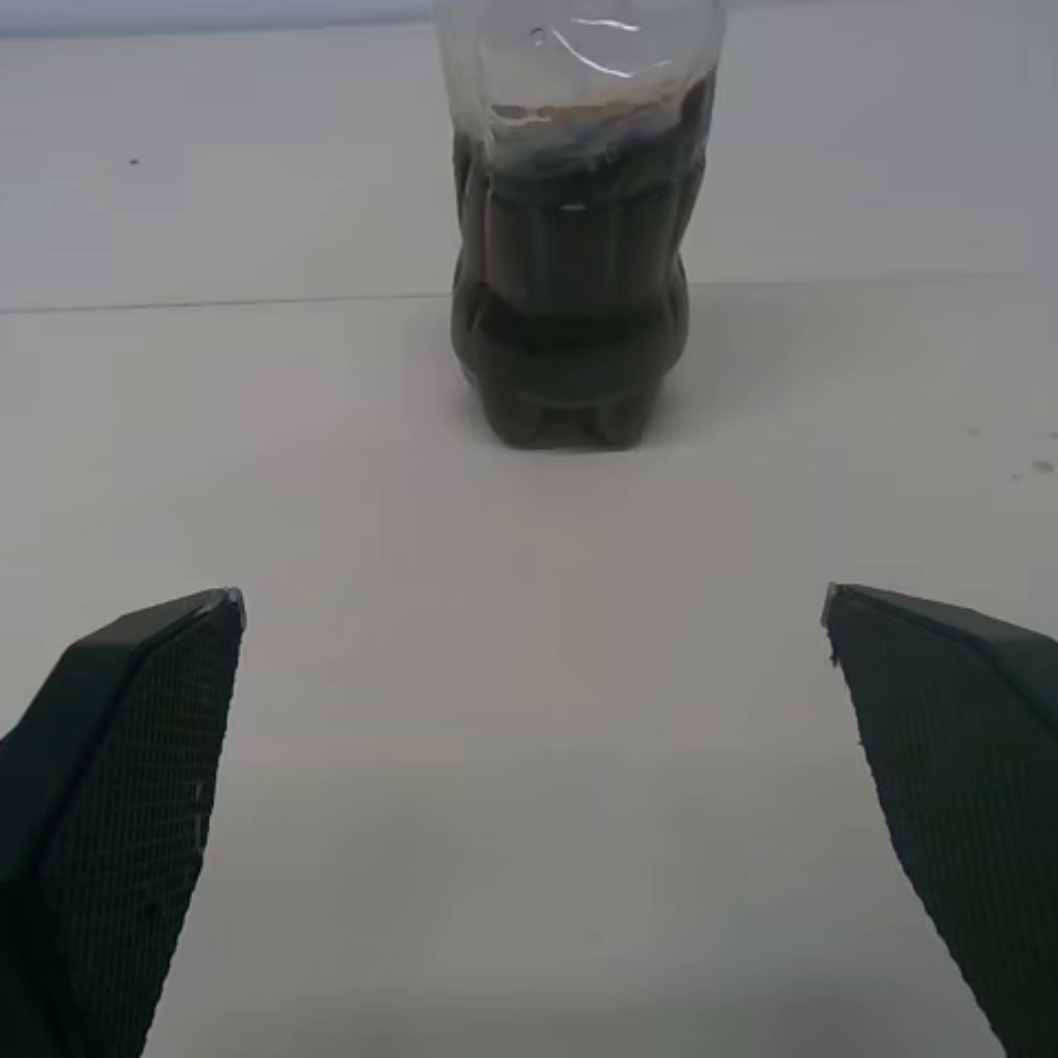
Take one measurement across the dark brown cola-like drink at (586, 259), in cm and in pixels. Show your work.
True size ≈ 5.3 cm
Opposite edges: (460, 257), (680, 261)
Size in pixels = sqrt((680 - 460)^2 + (261 - 257)^2) = 220 px
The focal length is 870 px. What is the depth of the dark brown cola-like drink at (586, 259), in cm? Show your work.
Distance from the camera = focal length * true size / size in pixels = 870 * 5.3 / 220 = 21.0 cm
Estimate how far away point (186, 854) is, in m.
0.08
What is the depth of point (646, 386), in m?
0.22
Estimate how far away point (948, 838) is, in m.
0.08
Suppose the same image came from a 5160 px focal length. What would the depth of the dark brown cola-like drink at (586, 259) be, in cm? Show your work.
Distance from the camera = focal length * true size / size in pixels = 5160 * 5.3 / 220 = 124.3 cm
